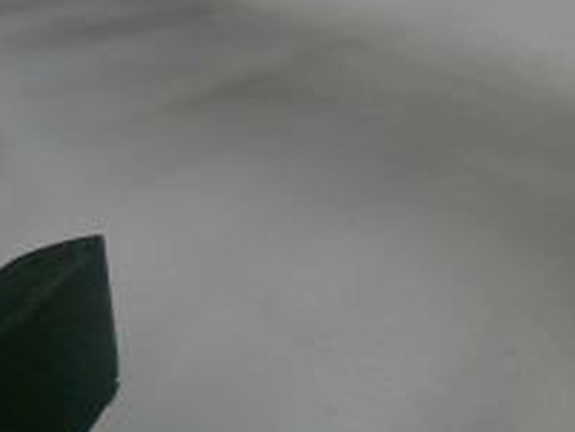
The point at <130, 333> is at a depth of 17.8 cm.
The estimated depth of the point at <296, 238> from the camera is 21.6 cm.
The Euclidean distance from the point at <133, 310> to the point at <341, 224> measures 8.0 cm.
